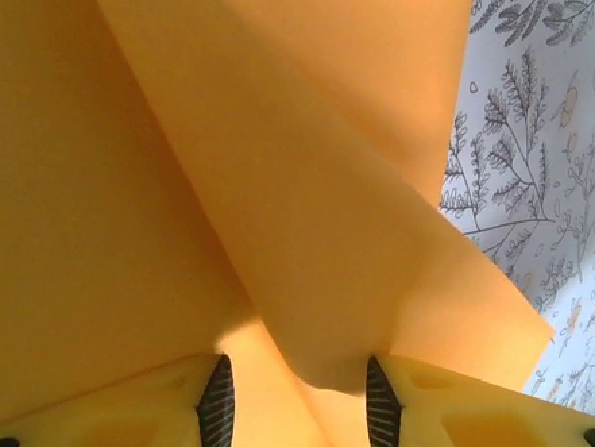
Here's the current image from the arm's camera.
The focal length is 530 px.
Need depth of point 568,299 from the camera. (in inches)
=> About 10.0 in from the camera.
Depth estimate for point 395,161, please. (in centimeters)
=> 11.1 cm from the camera.
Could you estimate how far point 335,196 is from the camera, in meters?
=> The camera is 0.089 m from point 335,196.
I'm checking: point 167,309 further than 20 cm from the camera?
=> no
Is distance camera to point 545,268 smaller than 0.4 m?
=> yes
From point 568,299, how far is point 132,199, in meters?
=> My estimate is 0.240 m.
